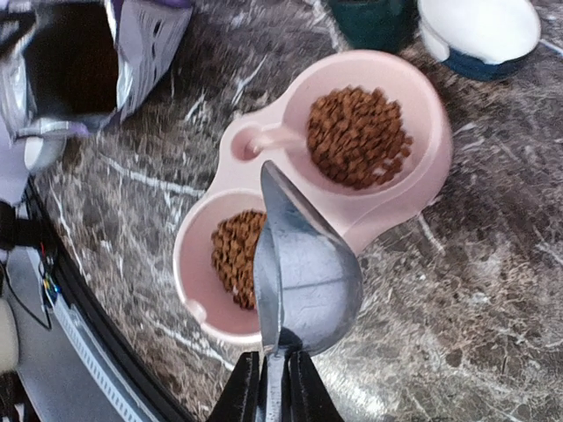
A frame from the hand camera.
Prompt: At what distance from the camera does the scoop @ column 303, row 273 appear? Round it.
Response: 9 centimeters

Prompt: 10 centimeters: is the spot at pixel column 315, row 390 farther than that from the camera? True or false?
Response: false

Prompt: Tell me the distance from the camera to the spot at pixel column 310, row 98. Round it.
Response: 26 centimeters

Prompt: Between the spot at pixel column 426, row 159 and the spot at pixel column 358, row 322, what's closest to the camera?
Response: the spot at pixel column 426, row 159

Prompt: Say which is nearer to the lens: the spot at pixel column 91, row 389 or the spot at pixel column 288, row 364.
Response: the spot at pixel column 288, row 364

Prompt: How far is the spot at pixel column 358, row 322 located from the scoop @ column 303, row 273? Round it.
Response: 19 centimeters

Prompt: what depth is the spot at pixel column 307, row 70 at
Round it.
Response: 24 centimeters

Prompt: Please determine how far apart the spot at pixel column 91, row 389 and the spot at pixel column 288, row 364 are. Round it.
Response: 50 centimeters

